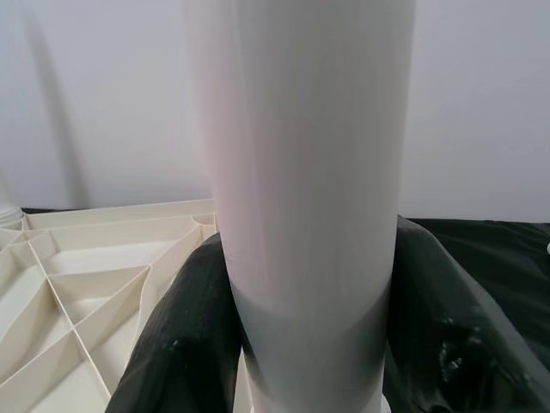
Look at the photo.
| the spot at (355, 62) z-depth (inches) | 2 |
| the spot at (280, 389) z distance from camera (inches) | 3 |
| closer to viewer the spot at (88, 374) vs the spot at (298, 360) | spot at (298, 360) |
